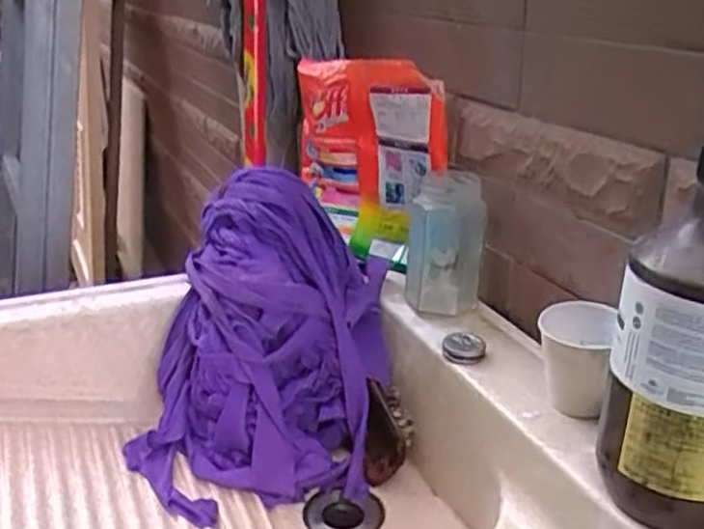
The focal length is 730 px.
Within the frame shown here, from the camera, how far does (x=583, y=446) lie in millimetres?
470

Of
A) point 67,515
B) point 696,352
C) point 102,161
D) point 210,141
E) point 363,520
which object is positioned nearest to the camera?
point 696,352

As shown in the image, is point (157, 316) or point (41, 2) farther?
point (41, 2)

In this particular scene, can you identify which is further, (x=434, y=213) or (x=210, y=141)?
(x=210, y=141)

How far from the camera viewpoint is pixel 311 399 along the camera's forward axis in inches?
24.02

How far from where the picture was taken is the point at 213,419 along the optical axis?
0.604 m

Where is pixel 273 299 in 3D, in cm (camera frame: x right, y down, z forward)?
(-6.2, 2.8, 57.6)

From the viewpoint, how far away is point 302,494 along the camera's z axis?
59.0 centimetres

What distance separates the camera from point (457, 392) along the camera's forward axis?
22.08 inches

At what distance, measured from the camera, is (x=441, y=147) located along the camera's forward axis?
2.146ft

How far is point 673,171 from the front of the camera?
43.9 centimetres

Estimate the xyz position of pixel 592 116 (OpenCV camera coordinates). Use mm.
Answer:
(208, -128, 632)

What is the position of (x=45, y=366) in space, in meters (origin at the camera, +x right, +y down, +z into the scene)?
(-0.264, 0.088, 0.628)

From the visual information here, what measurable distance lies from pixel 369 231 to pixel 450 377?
0.748ft

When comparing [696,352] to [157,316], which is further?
[157,316]

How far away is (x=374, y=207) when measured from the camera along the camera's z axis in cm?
73.6

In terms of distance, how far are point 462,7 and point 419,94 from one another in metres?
0.090

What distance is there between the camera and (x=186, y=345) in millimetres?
632

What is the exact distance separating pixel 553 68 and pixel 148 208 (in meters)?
1.966

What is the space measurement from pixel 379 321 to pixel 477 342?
0.107m

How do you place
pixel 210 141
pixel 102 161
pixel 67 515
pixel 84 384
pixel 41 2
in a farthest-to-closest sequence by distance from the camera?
pixel 102 161 > pixel 210 141 > pixel 41 2 > pixel 84 384 > pixel 67 515

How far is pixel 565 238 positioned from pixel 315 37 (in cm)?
39.6

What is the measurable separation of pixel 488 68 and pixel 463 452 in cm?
32.2
